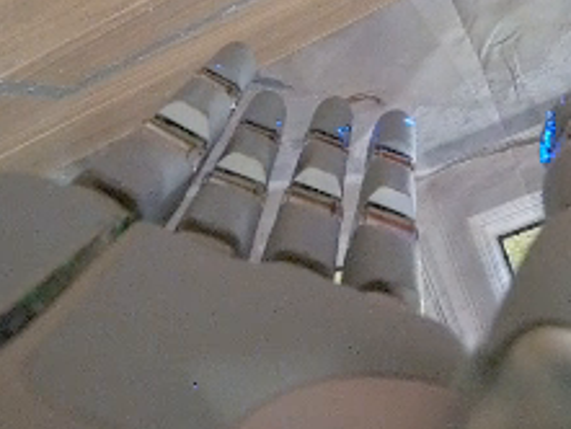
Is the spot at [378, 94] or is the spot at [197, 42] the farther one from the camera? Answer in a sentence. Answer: I'd go with the spot at [378, 94].
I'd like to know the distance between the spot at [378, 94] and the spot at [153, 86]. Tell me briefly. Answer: ~26.3 centimeters
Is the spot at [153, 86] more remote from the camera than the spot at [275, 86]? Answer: No
